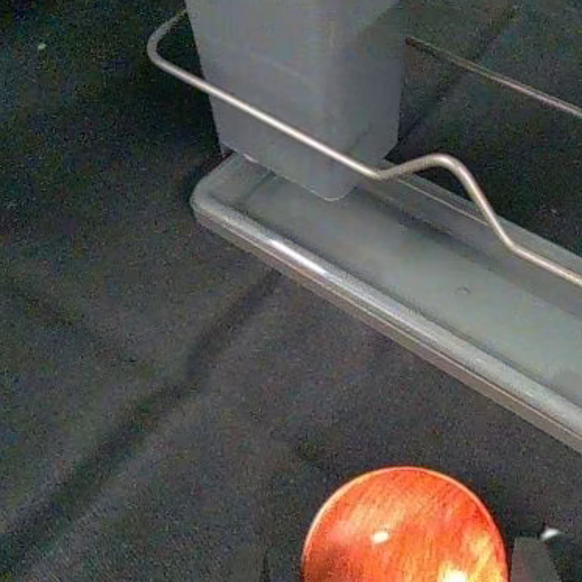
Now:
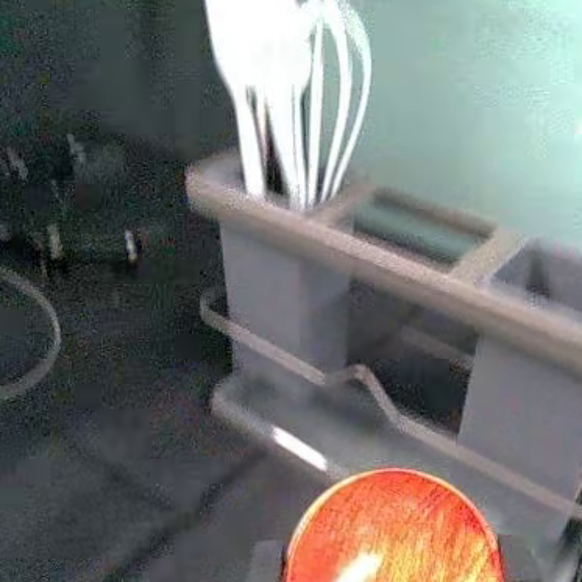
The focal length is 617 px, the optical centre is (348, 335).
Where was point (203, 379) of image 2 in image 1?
[175, 170]
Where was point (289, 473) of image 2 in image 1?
[316, 312]
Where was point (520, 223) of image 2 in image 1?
out of view
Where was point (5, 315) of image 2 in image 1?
out of view
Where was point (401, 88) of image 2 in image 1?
out of view
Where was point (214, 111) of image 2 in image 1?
out of view
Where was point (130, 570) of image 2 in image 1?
[100, 465]
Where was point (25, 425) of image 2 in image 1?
out of view
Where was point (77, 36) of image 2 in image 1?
out of view
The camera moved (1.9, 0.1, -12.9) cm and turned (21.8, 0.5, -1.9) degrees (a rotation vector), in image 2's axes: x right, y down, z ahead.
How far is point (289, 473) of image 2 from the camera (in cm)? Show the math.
Same point in image 1: (316, 312)
Lens distortion: small
With the camera's turn undone = (316, 312) rotated by (-21.8, -0.5, 1.9) degrees = (305, 554)
Disparity in y = 554 - 473 = 81 px
Pixels from centre = 554 - 335 = 219 px
Depth = (focal length * move down - pixels from centre * move ahead) / disparity = (617 * 0.1 - 219 * (-12.9)) / 81 = (61.7 - (-2825.1)) / 81 = 2886.8 / 81 = 35.6 cm
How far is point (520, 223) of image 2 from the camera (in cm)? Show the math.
Same point in image 1: out of view, so can't triangulate
Depth by eye ≈ 83.6 cm
